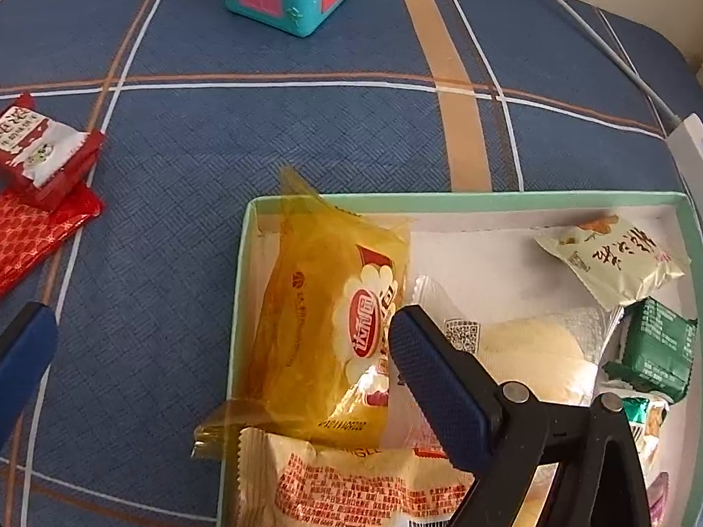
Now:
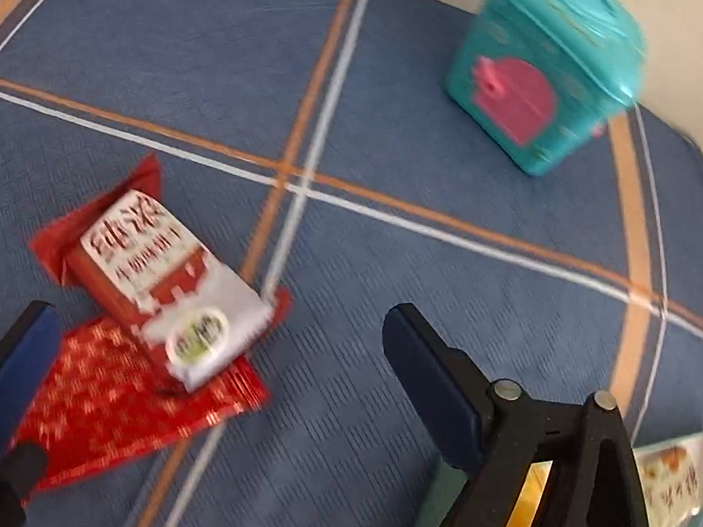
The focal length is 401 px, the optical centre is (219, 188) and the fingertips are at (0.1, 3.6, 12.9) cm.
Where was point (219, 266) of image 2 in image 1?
[54, 123]
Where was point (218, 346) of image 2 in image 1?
[50, 155]
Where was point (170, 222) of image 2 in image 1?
[31, 114]
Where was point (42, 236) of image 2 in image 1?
out of view
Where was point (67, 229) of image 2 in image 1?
out of view
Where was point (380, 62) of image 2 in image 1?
[177, 8]
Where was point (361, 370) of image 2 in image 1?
[164, 173]
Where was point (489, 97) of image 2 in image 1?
out of view
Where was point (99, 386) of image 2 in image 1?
[0, 229]
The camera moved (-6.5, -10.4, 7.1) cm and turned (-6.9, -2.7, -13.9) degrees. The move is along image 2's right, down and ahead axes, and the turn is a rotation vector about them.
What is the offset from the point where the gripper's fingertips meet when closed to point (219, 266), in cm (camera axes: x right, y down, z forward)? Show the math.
Match in image 1: (54, 123)
Lens distortion: small
With the camera's turn undone = (54, 123) rotated by (6.9, 2.7, 13.9) degrees = (97, 38)
Shift in y = 38 - 266 = -228 px
Pixels from centre = 38 - 188 = -150 px
Depth = (focal length * move down - pixels from centre * move ahead) / shift = (401 * (-10.4) - (-150) * 7.1) / (-228) = (-4170.4 - (-1065)) / (-228) = -3105.4 / (-228) = 13.6 cm
Right of the camera = (x - centre x) * depth / focal length = (219 - 219) * 13.6 / 401 = 0.0 cm
Down from the camera = (y - centre y) * depth / focal length = (266 - 188) * 13.6 / 401 = 2.6 cm
From the fingertips = (right, down, depth) - fingertips = (0.0, 2.6, 13.6) - (0.1, 3.6, 12.9) = (-0.1, -1.0, 0.7) cm
Between the fingers? maybe
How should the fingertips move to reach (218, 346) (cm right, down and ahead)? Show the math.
Match in image 1: (50, 155)
Lens distortion: small
With the camera's turn undone = (50, 155) rotated by (6.9, 2.7, 13.9) degrees = (87, 69)
Shift in y = 69 - 346 = -277 px
Pixels from centre = 69 - 188 = -119 px
Depth = (focal length * move down - pixels from centre * move ahead) / shift = (401 * (-10.4) - (-119) * 7.1) / (-277) = (-4170.4 - (-844.9)) / (-277) = -3325.5 / (-277) = 12.0 cm
Right of the camera: about 0.0 cm
Down from the camera: about 5.0 cm
From the fingertips = (right, down, depth) - fingertips = (0.0, 5.0, 12.0) - (0.1, 3.6, 12.9) = (-0.1, 1.4, -0.9) cm
Between the fingers? maybe
